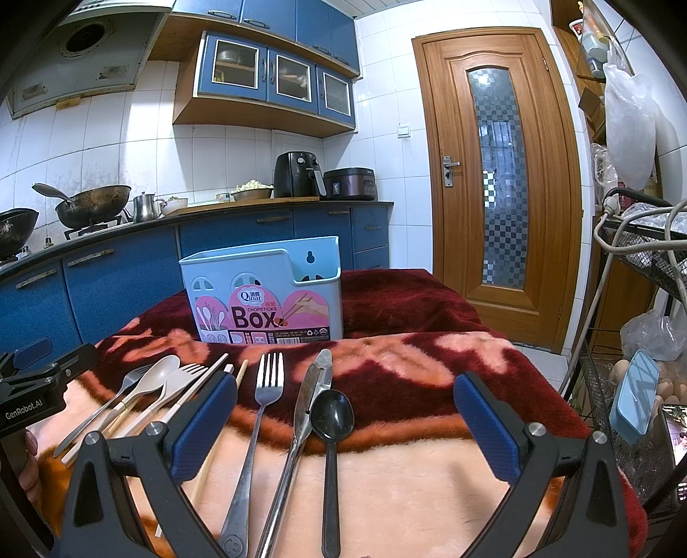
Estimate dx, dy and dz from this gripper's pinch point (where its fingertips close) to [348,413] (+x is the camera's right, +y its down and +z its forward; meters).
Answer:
(0.002, 0.042, 0.038)

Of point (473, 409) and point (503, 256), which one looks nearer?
point (473, 409)

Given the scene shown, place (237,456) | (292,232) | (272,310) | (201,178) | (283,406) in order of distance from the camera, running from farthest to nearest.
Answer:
(201,178) > (292,232) > (272,310) > (283,406) > (237,456)

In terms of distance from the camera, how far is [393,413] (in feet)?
0.56

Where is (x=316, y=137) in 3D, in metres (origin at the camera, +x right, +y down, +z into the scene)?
(-0.195, -1.144, 1.618)

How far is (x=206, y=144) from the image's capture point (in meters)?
1.07

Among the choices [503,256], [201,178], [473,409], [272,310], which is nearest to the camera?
[473,409]

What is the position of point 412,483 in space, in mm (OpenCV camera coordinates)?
(37, 101, 114)

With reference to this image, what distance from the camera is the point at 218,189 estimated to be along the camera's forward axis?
3.899 feet

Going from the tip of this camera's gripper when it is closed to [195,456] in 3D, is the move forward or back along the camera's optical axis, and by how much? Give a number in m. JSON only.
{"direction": "back", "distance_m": 0.065}

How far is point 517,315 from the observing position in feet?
4.11

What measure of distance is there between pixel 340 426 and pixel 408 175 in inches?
61.44

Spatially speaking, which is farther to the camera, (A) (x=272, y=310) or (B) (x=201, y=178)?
(B) (x=201, y=178)

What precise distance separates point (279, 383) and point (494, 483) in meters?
0.18

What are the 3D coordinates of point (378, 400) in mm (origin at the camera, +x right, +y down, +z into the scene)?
(26, 77, 187)

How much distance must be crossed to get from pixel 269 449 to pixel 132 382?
17.1cm

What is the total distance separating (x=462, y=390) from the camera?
9.9 centimetres

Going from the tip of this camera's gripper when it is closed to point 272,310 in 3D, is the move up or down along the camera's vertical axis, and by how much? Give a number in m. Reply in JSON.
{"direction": "up", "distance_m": 0.023}

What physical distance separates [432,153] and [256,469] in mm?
1591

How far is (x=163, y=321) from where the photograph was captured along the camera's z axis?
373 mm

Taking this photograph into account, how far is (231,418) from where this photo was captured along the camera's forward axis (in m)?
0.17

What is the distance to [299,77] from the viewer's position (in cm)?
107.2

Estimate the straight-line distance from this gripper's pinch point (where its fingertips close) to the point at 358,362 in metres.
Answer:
0.12

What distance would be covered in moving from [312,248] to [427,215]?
1315 mm

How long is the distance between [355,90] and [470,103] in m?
0.80

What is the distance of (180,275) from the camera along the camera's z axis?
686 mm

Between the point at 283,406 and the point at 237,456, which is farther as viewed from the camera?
the point at 283,406
